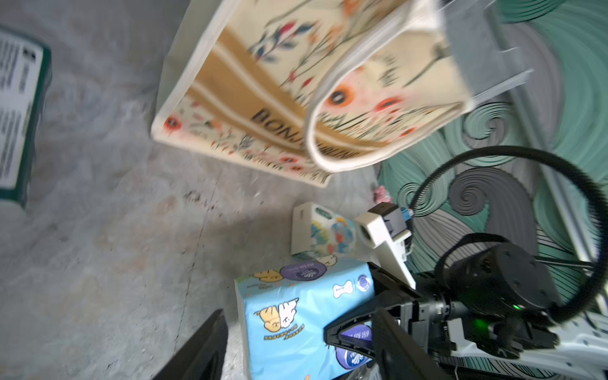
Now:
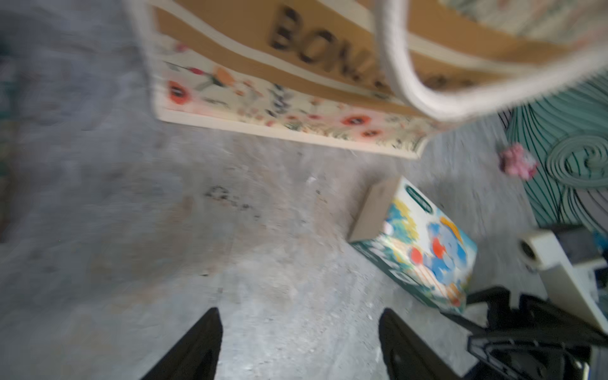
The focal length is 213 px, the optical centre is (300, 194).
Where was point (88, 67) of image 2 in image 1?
[99, 93]
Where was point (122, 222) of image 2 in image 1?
[122, 209]
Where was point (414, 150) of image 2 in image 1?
[322, 182]
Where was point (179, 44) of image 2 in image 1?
[198, 105]
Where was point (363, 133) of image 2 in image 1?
[292, 167]
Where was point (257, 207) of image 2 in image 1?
[220, 208]
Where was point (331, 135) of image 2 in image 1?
[271, 166]
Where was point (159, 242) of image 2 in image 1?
[149, 226]
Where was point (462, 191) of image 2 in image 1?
[351, 212]
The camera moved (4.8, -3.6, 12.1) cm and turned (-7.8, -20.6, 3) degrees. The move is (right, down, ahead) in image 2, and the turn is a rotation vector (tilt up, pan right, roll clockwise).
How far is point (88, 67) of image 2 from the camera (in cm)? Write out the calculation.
Match in image 1: (99, 93)
Lens distortion: small, but non-square pixels can throw off triangulation
Depth ≈ 20.0 cm
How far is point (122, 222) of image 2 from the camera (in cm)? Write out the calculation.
Match in image 1: (122, 209)
Lens distortion: small
Corrected for the turn = (122, 209) rotated by (7.8, 20.6, -3) degrees = (226, 185)
Disparity in x = 226 − 122 = 104 px
Pixels from centre = 226 − 300 = -74 px
Depth = (focal length × move right − pixels from centre × move ahead) ÷ disparity = (213 × 4.8 − (-74) × 12.1) ÷ 104 = (1022.4 − (-895.4)) ÷ 104 = 1917.8 ÷ 104 = 18.4 cm
